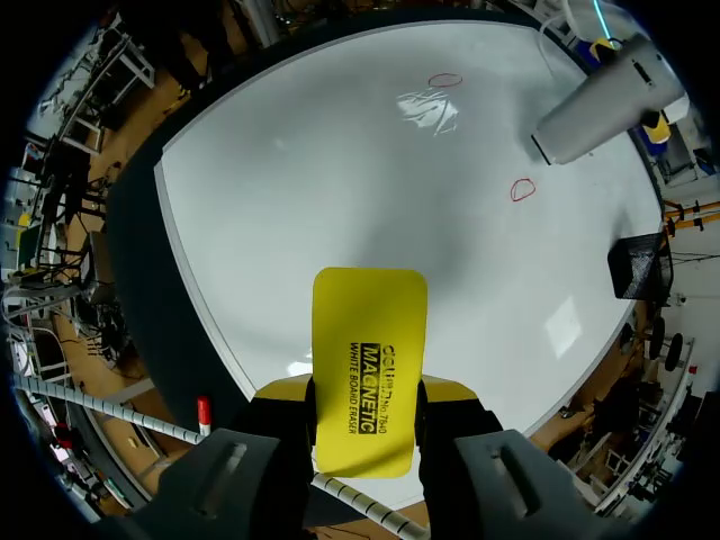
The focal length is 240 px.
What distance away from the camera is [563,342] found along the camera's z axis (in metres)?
0.197

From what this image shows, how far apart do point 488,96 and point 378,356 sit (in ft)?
1.043

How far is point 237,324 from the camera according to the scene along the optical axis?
201 mm

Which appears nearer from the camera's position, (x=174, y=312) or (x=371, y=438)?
(x=371, y=438)

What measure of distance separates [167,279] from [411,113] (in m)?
0.331

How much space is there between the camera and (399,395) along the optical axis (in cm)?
8.5

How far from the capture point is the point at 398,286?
92mm

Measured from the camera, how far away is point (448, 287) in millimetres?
200

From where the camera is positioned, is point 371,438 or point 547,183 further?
point 547,183

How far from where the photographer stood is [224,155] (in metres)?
0.206

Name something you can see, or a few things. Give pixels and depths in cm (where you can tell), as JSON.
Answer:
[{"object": "probe", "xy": [596, 102]}, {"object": "eraser", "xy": [370, 361], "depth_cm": 8.7}]

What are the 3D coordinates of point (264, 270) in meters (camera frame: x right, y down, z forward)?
(-0.092, -0.004, 0.202)

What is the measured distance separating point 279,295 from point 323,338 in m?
0.128

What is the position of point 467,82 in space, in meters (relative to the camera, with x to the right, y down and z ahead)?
(0.128, -0.243, 0.204)

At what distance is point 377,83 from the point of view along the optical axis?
0.206 m

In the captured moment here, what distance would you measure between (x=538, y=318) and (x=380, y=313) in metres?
0.208

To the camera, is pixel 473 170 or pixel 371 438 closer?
pixel 371 438

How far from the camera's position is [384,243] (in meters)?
0.201
